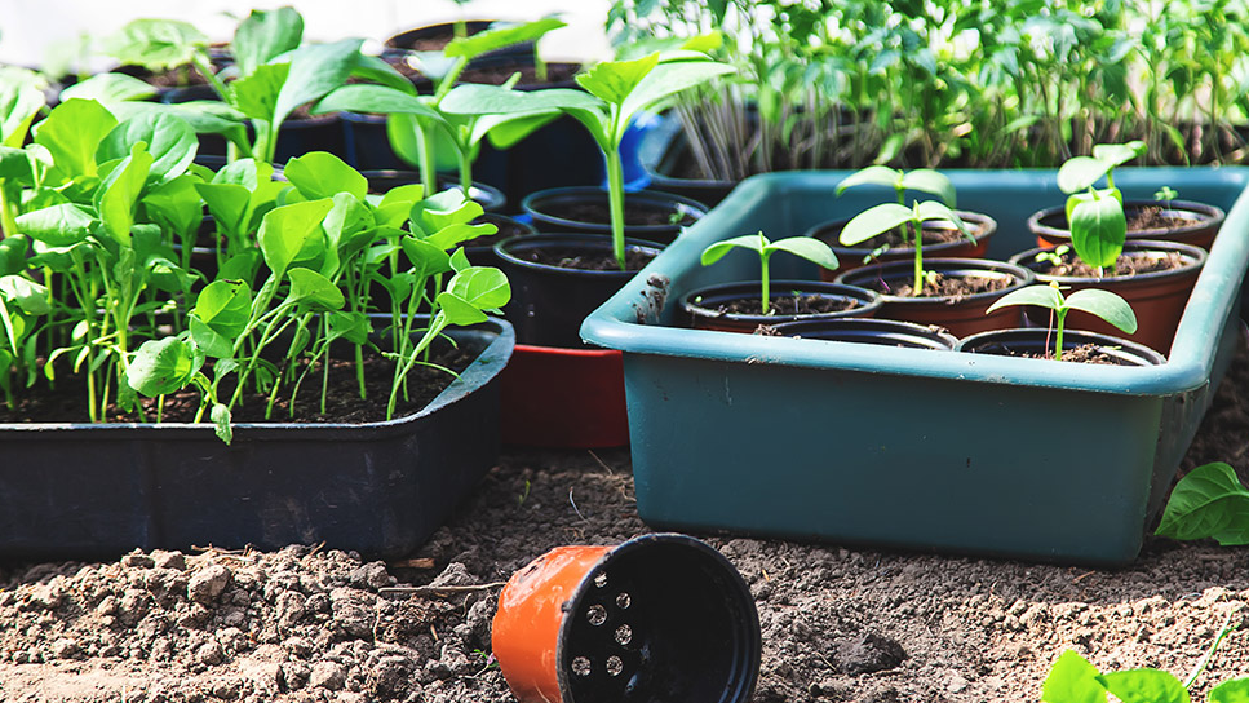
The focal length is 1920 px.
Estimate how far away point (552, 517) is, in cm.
91.7
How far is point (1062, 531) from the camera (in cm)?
82.4
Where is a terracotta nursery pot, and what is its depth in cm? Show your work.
Position in the image: (633, 646)
Edges: (491, 620), (756, 667)
Apparent span = √((756 − 491)² + (667 − 620)²) = 269 px
Physical span ≈ 10.5 cm
Distance = focal length × physical span / apparent span = 1920 × 10.5 / 269 = 74.9 cm
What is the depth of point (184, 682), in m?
0.767
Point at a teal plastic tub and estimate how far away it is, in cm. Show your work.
Position in the image: (915, 402)
Edges: (629, 412), (1222, 375)
Apparent span = √((1222 − 629)² + (412 − 375)²) = 594 px
Physical span ≈ 25.7 cm
Distance = focal length × physical span / apparent span = 1920 × 25.7 / 594 = 83.1 cm
